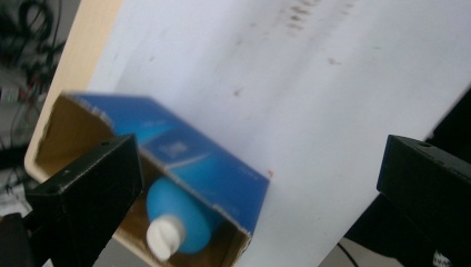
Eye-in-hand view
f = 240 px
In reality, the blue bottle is 7.3 cm wide.
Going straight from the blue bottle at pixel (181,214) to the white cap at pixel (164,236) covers 2.9 cm.
